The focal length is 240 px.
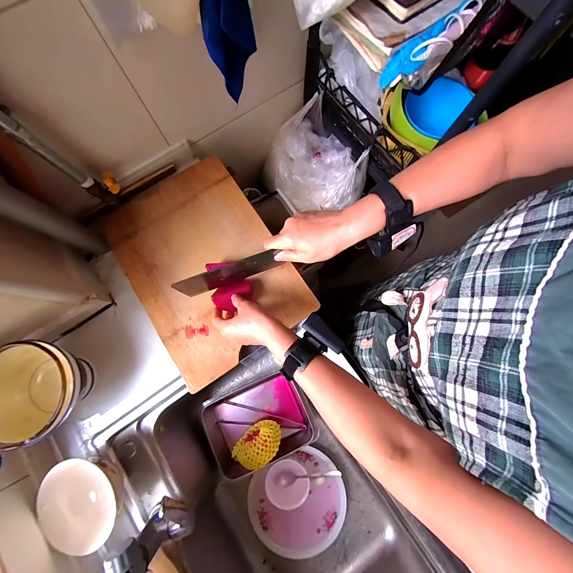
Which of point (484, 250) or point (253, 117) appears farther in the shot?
point (253, 117)

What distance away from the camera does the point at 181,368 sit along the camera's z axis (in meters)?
0.493

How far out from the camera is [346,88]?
20.33 inches

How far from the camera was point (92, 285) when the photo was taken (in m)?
0.537

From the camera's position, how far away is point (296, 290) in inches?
20.22

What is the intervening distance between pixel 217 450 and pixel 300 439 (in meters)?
0.214

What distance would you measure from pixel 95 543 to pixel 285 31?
3.387 ft

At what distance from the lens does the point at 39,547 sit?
1.440ft

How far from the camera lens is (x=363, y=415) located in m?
0.288

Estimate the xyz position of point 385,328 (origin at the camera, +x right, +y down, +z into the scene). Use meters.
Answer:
(0.168, 0.071, 0.410)

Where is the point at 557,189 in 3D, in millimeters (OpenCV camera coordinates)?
(218, -78, 196)

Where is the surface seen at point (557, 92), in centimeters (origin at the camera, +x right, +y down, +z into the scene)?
(25.9, -18.6, 23.3)

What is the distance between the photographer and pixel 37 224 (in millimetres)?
416

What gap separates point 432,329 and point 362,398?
0.117m

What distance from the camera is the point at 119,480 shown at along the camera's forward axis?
0.439 meters

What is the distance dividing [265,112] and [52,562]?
106.4cm

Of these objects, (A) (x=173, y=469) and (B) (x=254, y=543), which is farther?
(B) (x=254, y=543)

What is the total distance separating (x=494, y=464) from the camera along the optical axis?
0.579 ft

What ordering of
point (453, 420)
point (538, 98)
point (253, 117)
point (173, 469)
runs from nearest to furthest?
point (453, 420)
point (538, 98)
point (173, 469)
point (253, 117)

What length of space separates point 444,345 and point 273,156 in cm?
66.1

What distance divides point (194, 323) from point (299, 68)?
26.57 inches

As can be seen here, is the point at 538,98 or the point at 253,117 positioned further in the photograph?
the point at 253,117

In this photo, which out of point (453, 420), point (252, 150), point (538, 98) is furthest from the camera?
point (252, 150)
